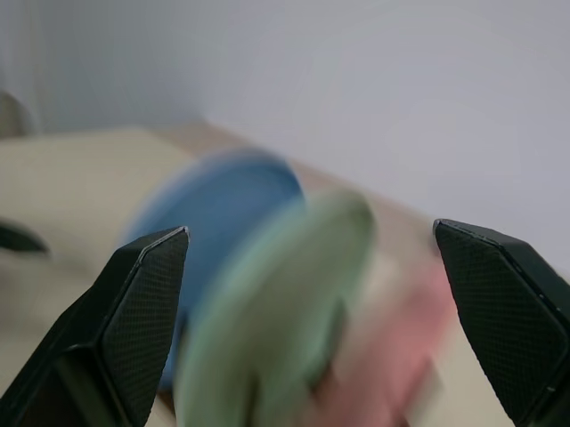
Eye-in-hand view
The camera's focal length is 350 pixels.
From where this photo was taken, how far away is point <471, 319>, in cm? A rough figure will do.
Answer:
roughly 8 centimetres
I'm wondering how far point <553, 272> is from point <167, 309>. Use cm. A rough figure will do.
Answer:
roughly 8 centimetres
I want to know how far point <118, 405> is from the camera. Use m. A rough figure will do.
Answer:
roughly 0.06 metres
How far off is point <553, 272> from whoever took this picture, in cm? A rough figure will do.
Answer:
roughly 7 centimetres
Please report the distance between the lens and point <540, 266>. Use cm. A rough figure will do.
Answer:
roughly 7 centimetres
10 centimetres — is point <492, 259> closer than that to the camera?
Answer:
yes
